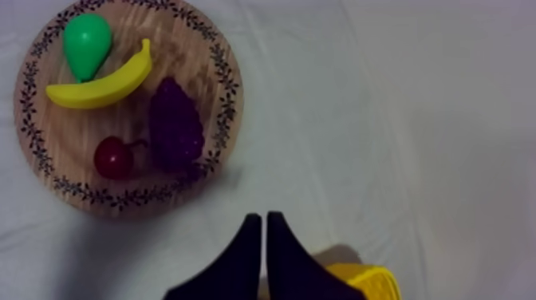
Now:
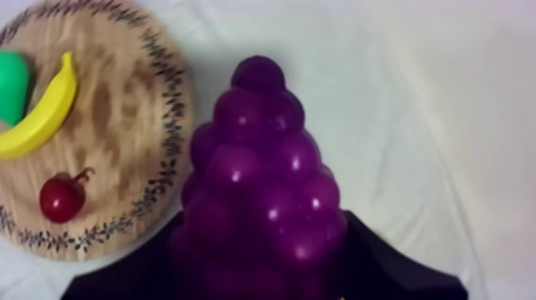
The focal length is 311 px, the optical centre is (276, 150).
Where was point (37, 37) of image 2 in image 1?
[120, 16]
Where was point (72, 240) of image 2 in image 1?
[110, 198]
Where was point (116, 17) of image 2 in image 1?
[193, 25]
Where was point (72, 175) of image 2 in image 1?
[125, 141]
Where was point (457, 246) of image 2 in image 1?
[413, 275]
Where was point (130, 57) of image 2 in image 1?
[198, 61]
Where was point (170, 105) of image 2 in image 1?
[224, 108]
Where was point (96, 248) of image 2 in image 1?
[132, 209]
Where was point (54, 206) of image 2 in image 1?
[111, 160]
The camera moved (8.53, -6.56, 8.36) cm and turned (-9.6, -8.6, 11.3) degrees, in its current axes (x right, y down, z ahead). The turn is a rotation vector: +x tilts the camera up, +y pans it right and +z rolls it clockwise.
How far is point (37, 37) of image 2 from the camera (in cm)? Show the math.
In image 1: (120, 16)
Lens distortion: too large to triangulate
Estimated depth: about 26.3 cm
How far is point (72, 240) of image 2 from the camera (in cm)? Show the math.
In image 1: (110, 198)
Lens distortion: too large to triangulate
Estimated depth: about 27.3 cm
